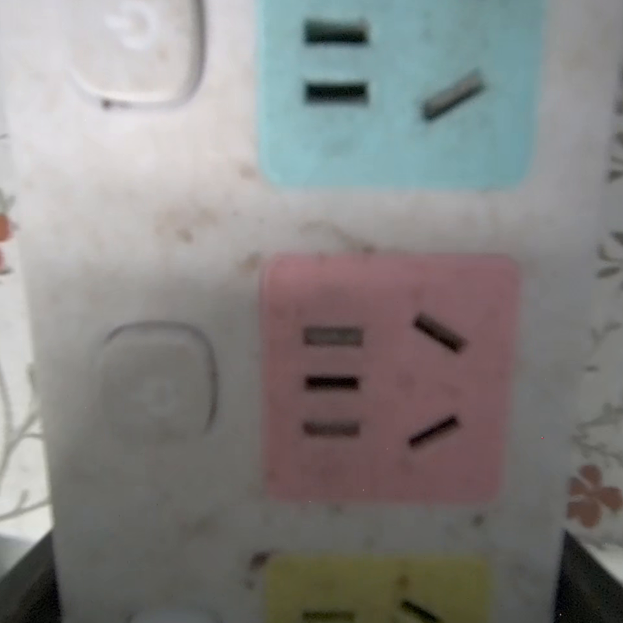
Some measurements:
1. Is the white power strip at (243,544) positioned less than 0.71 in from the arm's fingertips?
No.
